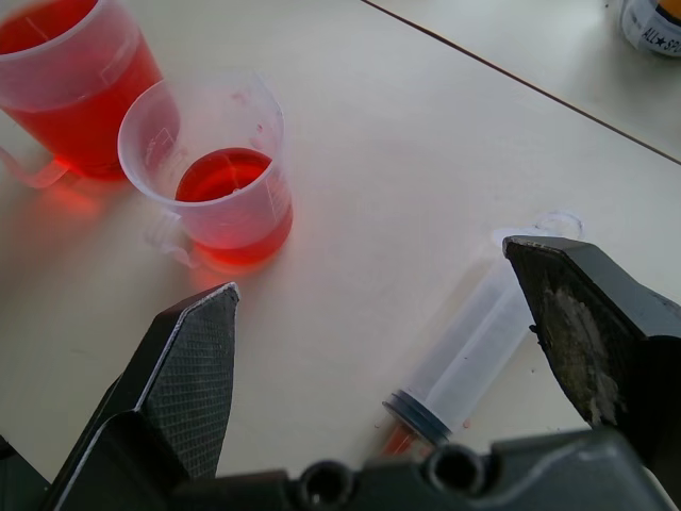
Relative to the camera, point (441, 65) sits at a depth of 32.5 centimetres.
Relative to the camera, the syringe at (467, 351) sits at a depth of 24.4 centimetres.
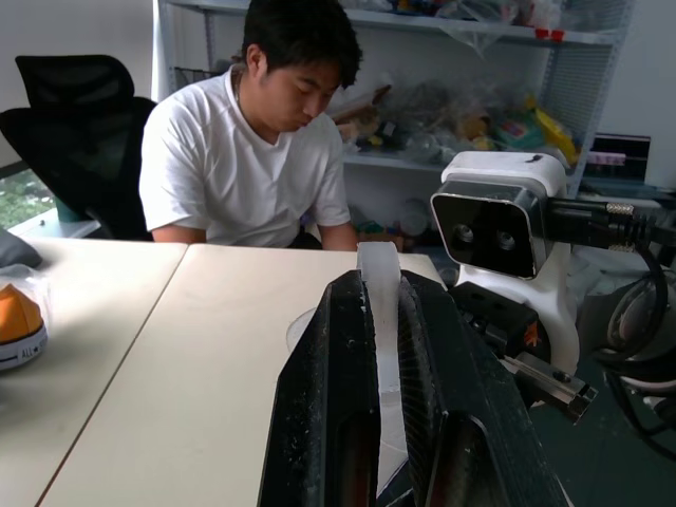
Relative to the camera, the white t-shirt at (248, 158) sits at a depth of 87.1 centimetres.
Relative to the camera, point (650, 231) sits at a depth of 13.5 centimetres.
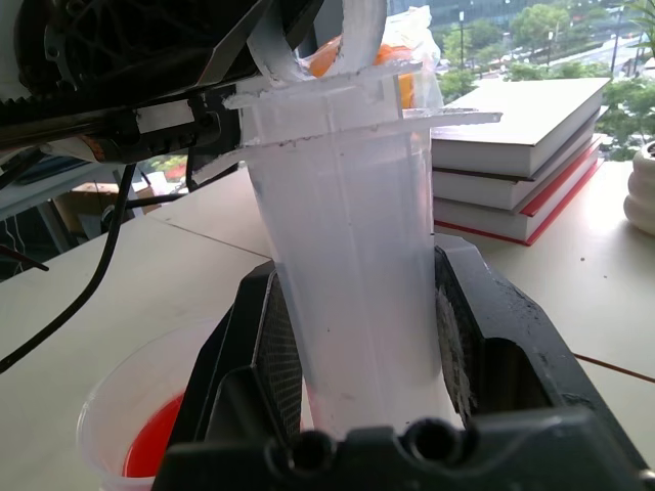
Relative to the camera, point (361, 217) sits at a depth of 7.3 centimetres.
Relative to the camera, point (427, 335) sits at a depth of 8.5 centimetres.
